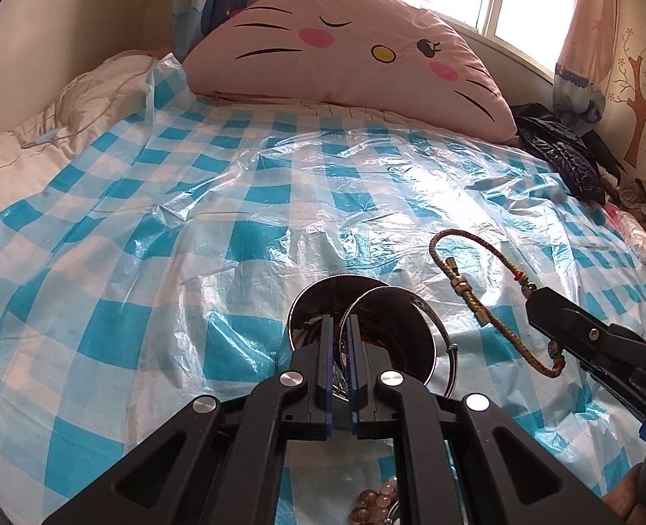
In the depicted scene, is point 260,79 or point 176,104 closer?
point 176,104

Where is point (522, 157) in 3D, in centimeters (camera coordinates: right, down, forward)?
(62.5, -32.5, 66.7)

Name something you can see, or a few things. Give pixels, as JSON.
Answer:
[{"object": "round metal tin", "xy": [364, 319]}, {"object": "thin silver bangle", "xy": [410, 308]}]

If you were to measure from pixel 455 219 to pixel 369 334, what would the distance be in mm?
252

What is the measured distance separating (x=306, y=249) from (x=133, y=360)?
0.595 ft

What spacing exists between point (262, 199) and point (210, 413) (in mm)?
299

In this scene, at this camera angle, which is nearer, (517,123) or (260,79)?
(260,79)

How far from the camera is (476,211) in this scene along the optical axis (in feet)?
1.189

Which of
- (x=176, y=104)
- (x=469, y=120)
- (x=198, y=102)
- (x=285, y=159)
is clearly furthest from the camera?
(x=469, y=120)

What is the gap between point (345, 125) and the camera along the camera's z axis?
632 mm

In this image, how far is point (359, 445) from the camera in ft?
0.495

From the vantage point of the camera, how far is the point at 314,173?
0.419m

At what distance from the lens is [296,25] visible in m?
0.563

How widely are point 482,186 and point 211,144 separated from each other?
56.0 centimetres

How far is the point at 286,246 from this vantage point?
262mm

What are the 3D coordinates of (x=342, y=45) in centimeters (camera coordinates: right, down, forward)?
(4.8, -60.1, 60.3)

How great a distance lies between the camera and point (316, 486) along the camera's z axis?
0.125 meters

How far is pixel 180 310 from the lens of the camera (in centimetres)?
18.9
